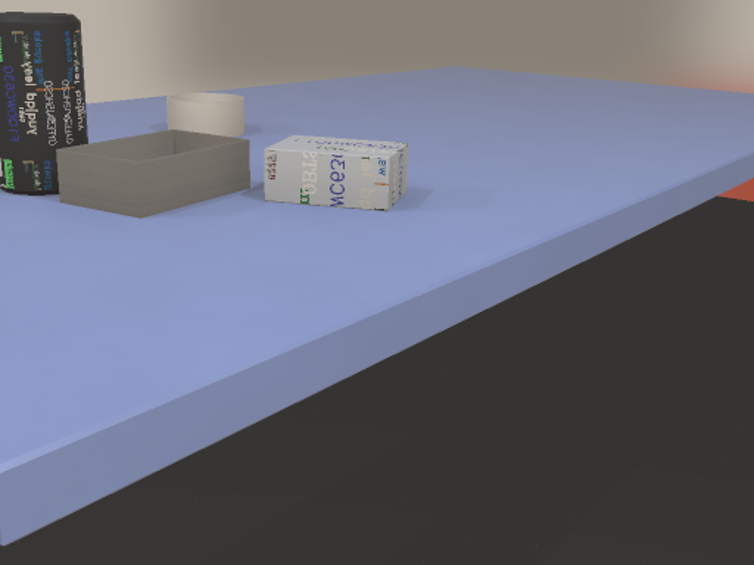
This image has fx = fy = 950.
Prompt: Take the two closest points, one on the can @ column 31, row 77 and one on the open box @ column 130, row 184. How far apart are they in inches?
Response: about 0.6 inches

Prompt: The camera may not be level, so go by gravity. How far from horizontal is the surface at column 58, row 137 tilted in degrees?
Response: about 90°

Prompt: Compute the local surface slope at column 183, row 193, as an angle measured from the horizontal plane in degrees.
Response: about 90°

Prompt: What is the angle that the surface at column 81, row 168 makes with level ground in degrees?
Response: about 90°

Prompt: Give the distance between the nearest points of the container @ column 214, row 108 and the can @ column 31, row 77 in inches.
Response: about 8.2 inches

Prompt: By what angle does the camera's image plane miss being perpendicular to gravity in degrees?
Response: about 72°

